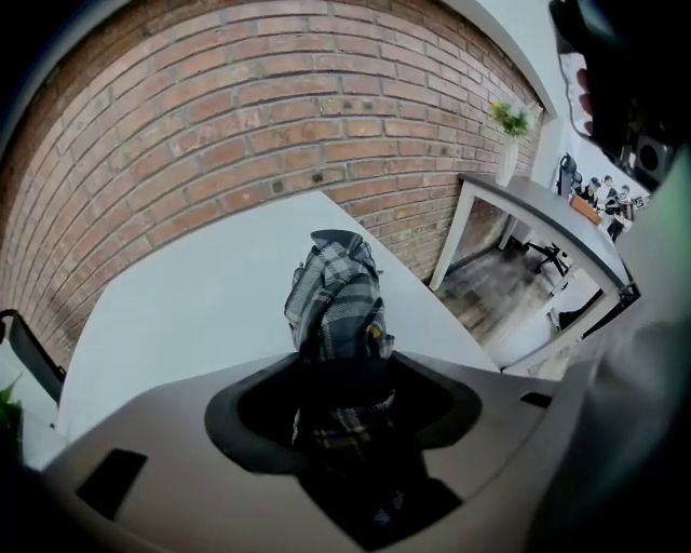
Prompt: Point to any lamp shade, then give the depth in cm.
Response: No lamp shade in this image

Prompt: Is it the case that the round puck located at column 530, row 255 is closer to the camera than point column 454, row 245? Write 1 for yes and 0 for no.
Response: Not in view

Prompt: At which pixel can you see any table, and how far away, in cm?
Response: column 194, row 291, 22.2 centimetres

